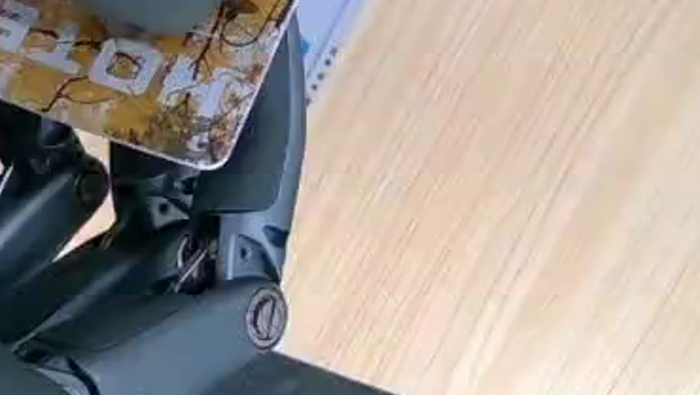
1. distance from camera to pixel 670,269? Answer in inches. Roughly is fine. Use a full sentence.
The photo places pixel 670,269 at a depth of 14 inches.
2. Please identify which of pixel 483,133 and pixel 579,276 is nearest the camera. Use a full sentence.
Comparing how far pixel 483,133 and pixel 579,276 are from the camera, the nearer is pixel 483,133.
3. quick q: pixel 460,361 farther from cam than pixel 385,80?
Yes.
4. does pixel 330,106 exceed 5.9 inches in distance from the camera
Yes.
